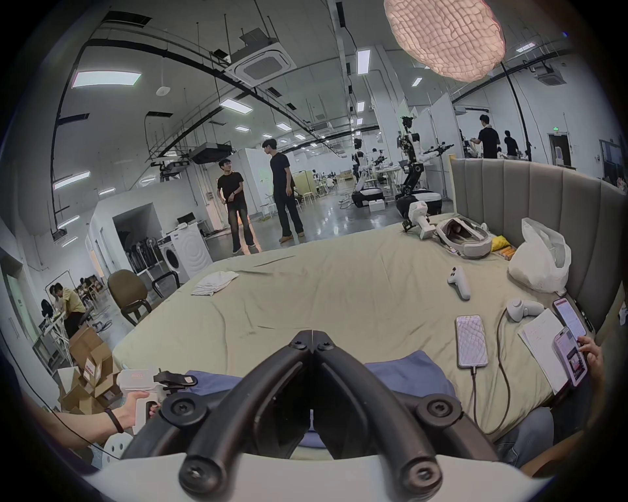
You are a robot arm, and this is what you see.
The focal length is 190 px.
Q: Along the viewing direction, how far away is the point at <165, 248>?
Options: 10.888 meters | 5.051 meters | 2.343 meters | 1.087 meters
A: 2.343 meters
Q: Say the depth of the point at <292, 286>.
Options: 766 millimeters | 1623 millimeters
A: 766 millimeters
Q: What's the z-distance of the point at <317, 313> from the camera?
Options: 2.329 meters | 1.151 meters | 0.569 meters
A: 0.569 meters
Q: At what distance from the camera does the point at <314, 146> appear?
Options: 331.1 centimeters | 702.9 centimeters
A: 702.9 centimeters
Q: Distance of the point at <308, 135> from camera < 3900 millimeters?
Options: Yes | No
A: No
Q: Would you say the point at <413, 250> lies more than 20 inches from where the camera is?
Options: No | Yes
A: Yes
